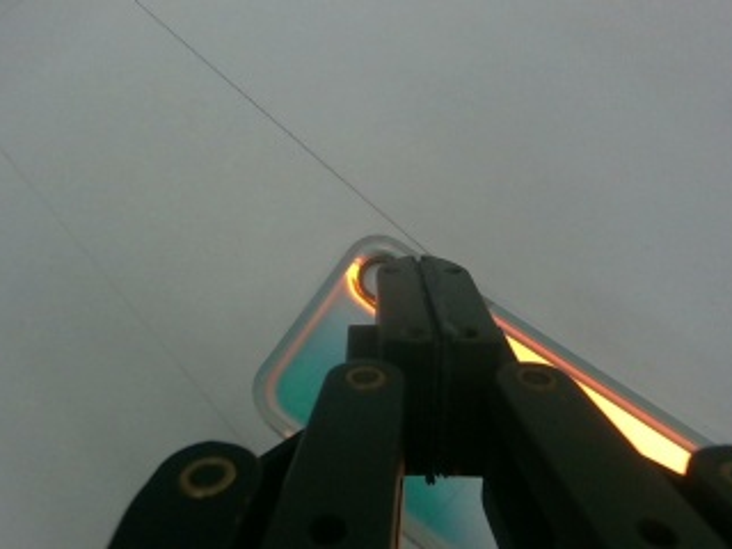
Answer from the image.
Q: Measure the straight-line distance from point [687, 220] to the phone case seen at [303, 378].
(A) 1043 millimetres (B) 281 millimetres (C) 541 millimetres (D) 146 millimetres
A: (D)
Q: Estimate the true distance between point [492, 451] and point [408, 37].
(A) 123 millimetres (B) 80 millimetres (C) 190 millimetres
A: (C)
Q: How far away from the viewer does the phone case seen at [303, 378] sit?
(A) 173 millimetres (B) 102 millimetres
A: (A)
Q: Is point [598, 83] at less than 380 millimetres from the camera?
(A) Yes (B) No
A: (A)
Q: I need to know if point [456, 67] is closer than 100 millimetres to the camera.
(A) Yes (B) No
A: (B)
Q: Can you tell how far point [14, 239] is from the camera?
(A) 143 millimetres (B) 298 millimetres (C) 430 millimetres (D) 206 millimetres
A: (D)
